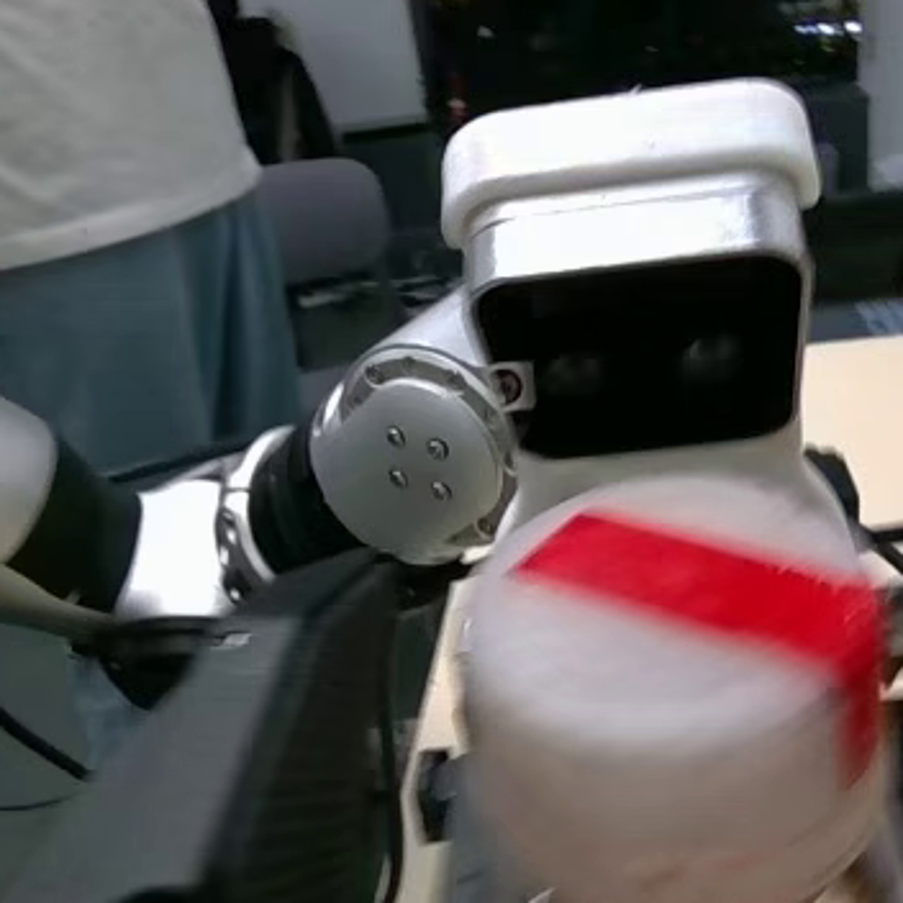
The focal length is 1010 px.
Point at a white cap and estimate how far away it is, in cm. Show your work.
Pixel: (673, 668)
Endpoints: (465, 716), (877, 695)
Size in pixels = sqrt((877 - 465)^2 + (716 - 695)^2) = 413 px
True size ≈ 3.6 cm
Distance = focal length * true size / size in pixels = 1010 * 3.6 / 413 = 8.8 cm
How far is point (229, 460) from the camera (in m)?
0.320
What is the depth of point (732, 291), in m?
0.115
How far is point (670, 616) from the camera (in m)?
0.088
